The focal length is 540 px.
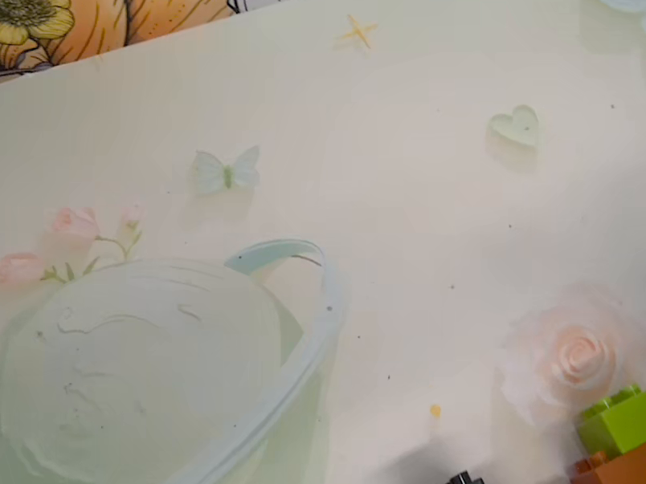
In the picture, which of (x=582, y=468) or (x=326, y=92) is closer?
(x=582, y=468)

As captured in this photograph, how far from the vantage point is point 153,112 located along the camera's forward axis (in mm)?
385

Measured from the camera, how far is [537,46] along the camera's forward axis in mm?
404

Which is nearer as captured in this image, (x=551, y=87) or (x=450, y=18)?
(x=551, y=87)

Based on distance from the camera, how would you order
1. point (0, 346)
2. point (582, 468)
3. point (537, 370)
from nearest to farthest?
point (582, 468)
point (537, 370)
point (0, 346)

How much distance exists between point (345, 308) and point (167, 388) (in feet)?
0.335

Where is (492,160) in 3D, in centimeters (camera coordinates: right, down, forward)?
(11.3, -5.0, 35.3)

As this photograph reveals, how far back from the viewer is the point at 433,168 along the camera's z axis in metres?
0.353

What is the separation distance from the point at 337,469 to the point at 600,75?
32.2cm

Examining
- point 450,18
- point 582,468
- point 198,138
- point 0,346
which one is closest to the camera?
point 582,468

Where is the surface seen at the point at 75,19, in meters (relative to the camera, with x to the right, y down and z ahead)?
(-0.163, -0.139, 0.402)

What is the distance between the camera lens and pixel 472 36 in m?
0.411

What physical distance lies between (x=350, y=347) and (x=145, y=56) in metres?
0.251

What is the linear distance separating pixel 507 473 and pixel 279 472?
0.115 meters

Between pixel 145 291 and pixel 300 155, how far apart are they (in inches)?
4.92

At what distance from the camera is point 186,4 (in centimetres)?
42.1

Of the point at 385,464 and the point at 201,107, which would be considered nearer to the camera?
the point at 385,464

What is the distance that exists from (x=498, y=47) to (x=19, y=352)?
1.191 ft

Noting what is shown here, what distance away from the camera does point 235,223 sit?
0.340 m

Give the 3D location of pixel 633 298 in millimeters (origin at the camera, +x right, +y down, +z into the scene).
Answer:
(184, 31, 299)

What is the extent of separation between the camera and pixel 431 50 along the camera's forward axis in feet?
1.328

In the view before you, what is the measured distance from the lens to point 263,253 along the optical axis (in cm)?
32.9

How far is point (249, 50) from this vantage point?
410 millimetres
